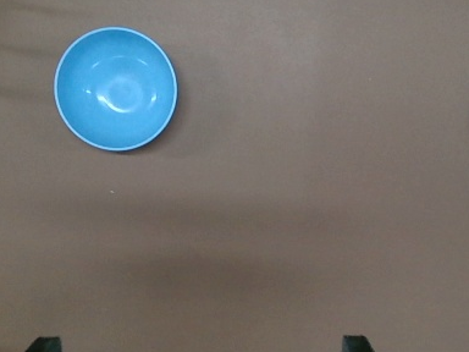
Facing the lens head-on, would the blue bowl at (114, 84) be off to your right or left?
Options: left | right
right
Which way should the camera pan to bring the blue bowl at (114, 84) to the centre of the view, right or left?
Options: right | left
left
